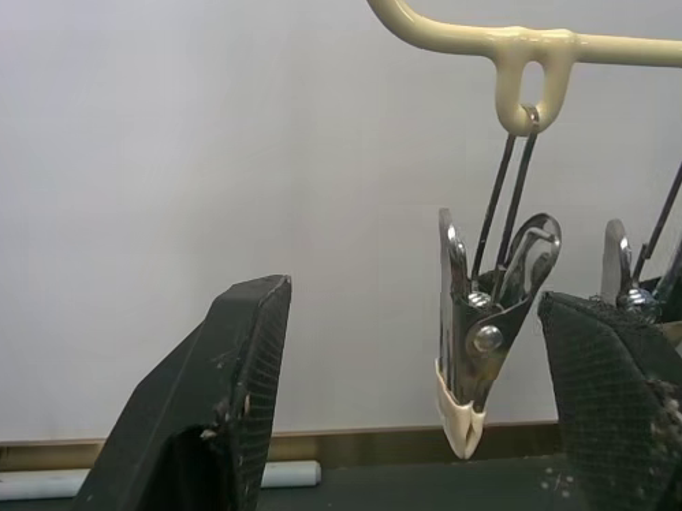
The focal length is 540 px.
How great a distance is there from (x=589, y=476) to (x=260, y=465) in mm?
50

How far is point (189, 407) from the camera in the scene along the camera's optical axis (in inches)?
2.56

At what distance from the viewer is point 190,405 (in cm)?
6.6

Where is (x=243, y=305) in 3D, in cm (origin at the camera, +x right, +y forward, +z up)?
(-1.5, 8.3, -0.8)

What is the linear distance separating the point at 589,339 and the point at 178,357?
0.206 ft

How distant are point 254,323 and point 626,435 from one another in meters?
0.054

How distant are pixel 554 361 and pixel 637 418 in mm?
33

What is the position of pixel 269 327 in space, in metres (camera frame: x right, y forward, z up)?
(-0.011, 0.085, -0.011)

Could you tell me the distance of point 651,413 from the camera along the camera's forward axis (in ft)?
0.212

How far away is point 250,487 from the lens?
2.88 inches

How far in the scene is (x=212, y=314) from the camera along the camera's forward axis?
0.081m

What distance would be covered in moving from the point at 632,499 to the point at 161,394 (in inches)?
2.47

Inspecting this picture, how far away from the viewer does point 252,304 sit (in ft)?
0.273

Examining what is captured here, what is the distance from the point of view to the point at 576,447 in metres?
0.085

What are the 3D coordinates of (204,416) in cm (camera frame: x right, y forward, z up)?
(-1.6, 6.4, -1.9)

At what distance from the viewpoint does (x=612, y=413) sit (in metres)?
0.073

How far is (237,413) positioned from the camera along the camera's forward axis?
0.067 m
